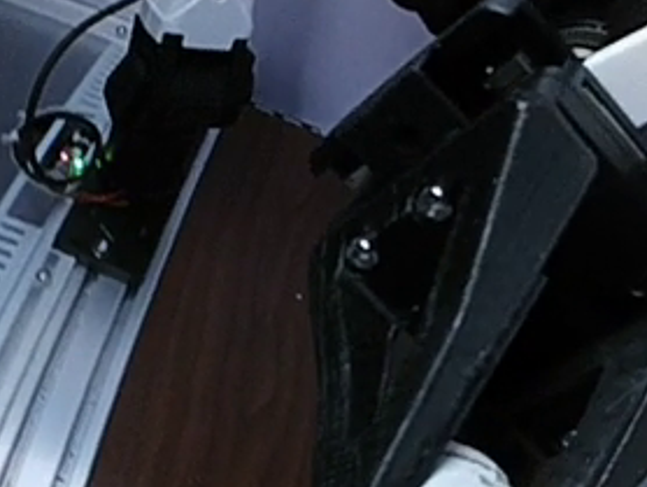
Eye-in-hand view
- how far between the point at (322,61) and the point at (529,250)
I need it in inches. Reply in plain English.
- Somewhere around 25.3 in.
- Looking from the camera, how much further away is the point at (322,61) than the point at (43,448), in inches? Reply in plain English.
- By about 12.1 in.
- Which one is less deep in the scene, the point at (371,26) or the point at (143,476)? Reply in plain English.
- The point at (143,476) is closer to the camera.
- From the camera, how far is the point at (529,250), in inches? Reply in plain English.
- About 4.8 in.
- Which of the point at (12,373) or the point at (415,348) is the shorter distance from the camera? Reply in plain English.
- The point at (415,348), I think.
